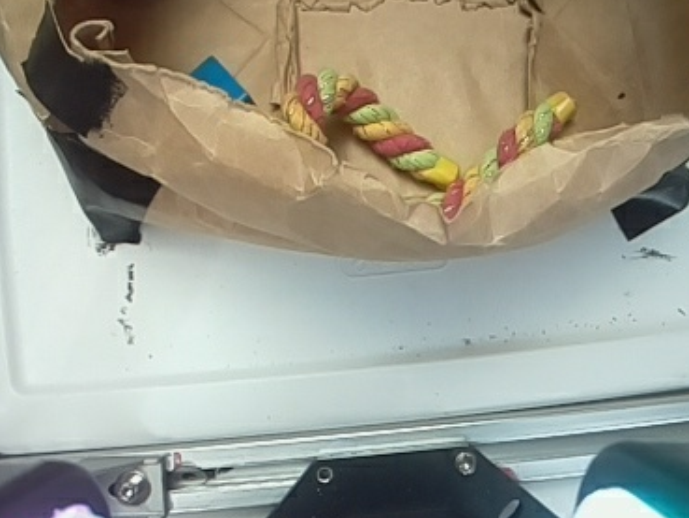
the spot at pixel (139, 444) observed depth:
26.2 cm
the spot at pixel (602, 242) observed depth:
27.1 cm
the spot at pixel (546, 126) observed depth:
25.5 cm
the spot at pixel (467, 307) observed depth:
26.8 cm
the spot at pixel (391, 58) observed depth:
28.0 cm
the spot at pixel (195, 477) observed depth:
26.2 cm
